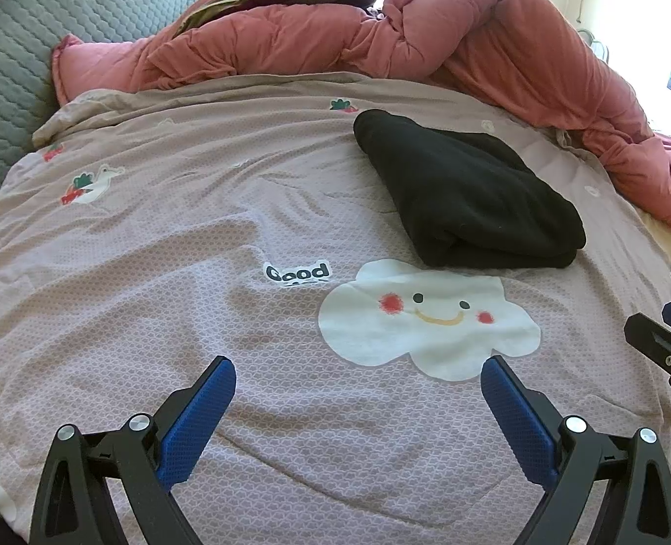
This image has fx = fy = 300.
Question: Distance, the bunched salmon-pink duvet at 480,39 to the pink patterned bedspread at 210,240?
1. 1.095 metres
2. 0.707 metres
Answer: 2.

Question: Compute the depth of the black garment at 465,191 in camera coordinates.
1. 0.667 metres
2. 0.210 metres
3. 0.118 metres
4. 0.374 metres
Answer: 2.

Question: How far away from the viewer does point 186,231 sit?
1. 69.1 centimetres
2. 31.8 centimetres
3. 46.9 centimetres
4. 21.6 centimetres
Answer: 4.

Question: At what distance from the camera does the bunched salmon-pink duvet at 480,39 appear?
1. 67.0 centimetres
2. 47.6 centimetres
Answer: 2.

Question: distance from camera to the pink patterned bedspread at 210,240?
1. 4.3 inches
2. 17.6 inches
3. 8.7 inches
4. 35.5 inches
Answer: 3.

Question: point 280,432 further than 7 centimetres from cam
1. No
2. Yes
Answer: 2.

